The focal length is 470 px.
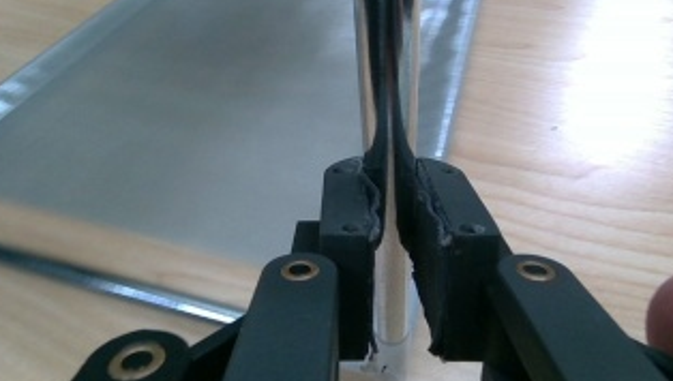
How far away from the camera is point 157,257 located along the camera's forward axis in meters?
0.193

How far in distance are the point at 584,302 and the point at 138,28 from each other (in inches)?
13.68

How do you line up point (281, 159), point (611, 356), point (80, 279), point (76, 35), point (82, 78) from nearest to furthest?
point (611, 356), point (80, 279), point (281, 159), point (82, 78), point (76, 35)

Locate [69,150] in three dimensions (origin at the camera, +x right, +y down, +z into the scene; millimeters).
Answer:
(-139, -21, 245)

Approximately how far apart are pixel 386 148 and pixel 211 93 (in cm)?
21.0

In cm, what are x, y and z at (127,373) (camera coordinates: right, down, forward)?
(-2.4, 2.1, 5.6)

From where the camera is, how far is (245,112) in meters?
0.256

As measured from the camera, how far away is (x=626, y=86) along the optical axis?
0.245 metres

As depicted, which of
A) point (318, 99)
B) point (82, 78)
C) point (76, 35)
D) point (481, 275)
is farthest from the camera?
point (76, 35)

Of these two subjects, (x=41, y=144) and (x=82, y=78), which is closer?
(x=41, y=144)

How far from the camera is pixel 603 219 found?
187mm

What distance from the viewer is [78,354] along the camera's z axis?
0.168m

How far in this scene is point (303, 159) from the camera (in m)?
0.226

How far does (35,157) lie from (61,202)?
43 mm

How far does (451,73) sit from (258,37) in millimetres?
133

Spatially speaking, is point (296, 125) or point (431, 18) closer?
point (296, 125)

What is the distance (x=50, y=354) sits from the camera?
16.9 centimetres

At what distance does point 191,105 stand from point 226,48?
0.062 meters

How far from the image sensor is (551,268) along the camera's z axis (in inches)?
2.82

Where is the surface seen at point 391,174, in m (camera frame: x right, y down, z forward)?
(0.010, -0.003, 0.087)

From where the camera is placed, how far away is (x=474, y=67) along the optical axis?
0.876 feet

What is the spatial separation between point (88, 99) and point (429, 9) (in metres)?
0.228

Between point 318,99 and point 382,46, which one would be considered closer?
point 382,46
